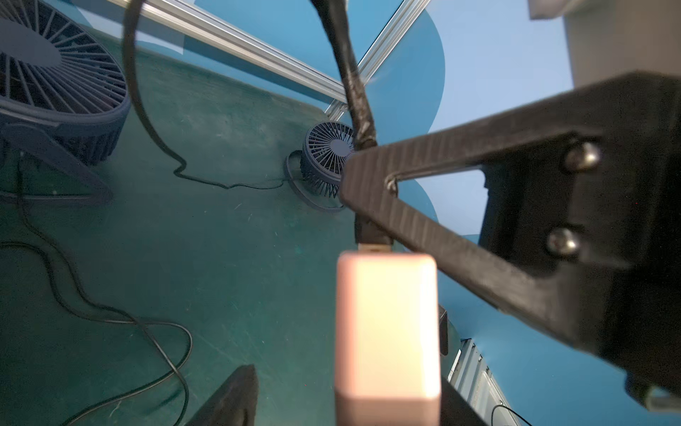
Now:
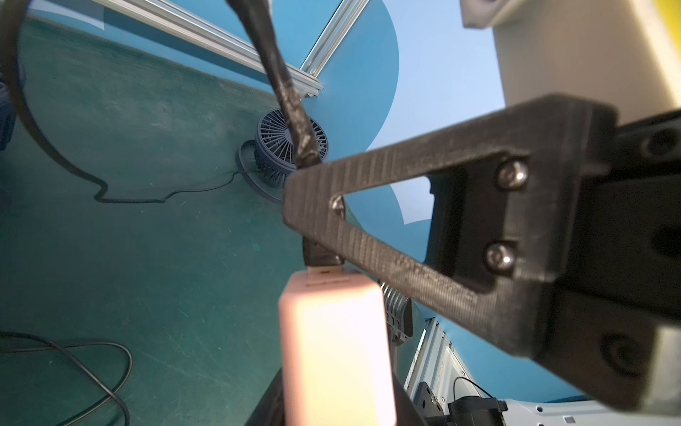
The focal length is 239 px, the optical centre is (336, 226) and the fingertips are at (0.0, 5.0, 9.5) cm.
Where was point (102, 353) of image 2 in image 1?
[170, 333]
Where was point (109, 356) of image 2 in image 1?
[175, 337]
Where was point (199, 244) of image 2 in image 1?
[249, 244]
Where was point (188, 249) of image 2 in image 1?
[240, 247]
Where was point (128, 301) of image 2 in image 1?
[192, 289]
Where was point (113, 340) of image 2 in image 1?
[179, 323]
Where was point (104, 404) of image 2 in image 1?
[169, 378]
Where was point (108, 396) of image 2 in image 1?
[172, 371]
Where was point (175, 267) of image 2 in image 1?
[229, 263]
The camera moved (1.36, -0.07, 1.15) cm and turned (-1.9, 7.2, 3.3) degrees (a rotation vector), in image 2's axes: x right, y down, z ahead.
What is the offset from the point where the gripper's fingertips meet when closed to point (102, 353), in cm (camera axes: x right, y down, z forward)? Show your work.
In image 1: (170, 333)
Lens distortion: small
Without the rotation = (170, 333) rotated by (1.9, -7.2, -3.3) degrees = (131, 345)
Disparity in x = 131 - 102 = 29 px
Pixels from centre = 131 - 336 = -205 px
Depth = (focal length * move right - pixels from centre * move ahead) / disparity = (239 * 1.36 - (-205) * 1.15) / 29 = (325.04 - (-235.75)) / 29 = 560.79 / 29 = 19.3 cm
Right of the camera ~ -19.0 cm
Down from the camera ~ 9.5 cm
From the fingertips = (right, down, depth) - fingertips = (-19.0, 9.5, 19.3) - (0.0, 5.0, 9.5) = (-19.0, 4.5, 9.8) cm
Between the fingers? no
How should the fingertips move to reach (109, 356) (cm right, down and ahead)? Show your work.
In image 1: (175, 337)
Lens distortion: small
Without the rotation = (175, 337) rotated by (1.9, -7.2, -3.3) degrees = (138, 348)
Disparity in x = 138 - 109 = 29 px
Pixels from centre = 138 - 336 = -198 px
Depth = (focal length * move right - pixels from centre * move ahead) / disparity = (239 * 1.36 - (-198) * 1.15) / 29 = (325.04 - (-227.7)) / 29 = 552.74 / 29 = 19.1 cm
Right of the camera ~ -18.3 cm
Down from the camera ~ 9.7 cm
From the fingertips = (right, down, depth) - fingertips = (-18.3, 9.7, 19.1) - (0.0, 5.0, 9.5) = (-18.3, 4.7, 9.6) cm
Between the fingers? no
